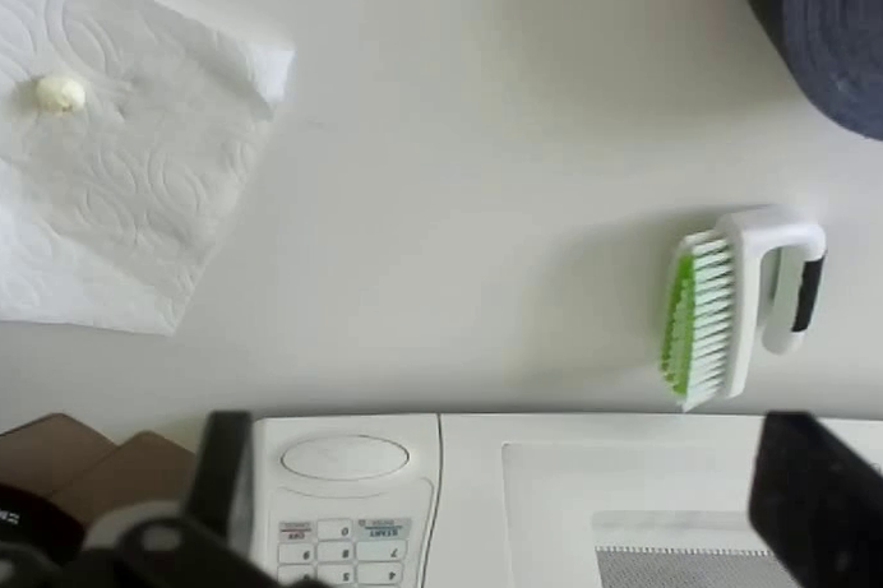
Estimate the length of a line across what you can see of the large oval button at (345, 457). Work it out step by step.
True size: about 6.5 cm
Endpoints: (281, 457), (408, 457)
Size in the image = 408 - 281 = 127 px
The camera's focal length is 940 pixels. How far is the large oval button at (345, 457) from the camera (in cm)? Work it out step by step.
Distance from the camera = focal length * true size / size in the image = 940 * 6.5 / 127 = 48.1 cm
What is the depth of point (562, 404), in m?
0.51
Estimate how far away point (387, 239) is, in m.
0.42
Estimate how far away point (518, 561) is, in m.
0.44
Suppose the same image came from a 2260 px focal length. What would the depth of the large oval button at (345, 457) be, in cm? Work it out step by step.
Distance from the camera = focal length * true size / size in the image = 2260 * 6.5 / 127 = 115.7 cm
